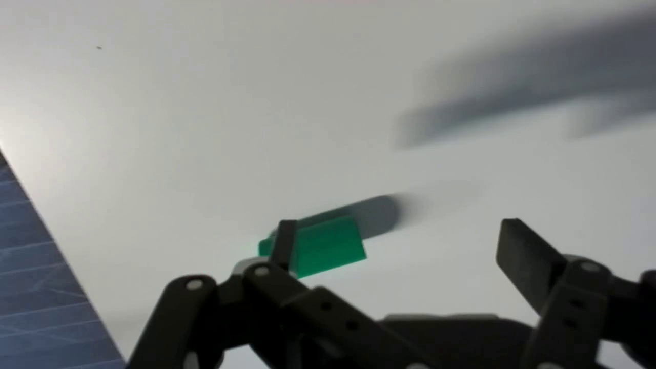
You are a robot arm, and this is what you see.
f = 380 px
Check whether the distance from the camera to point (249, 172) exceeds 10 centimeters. yes
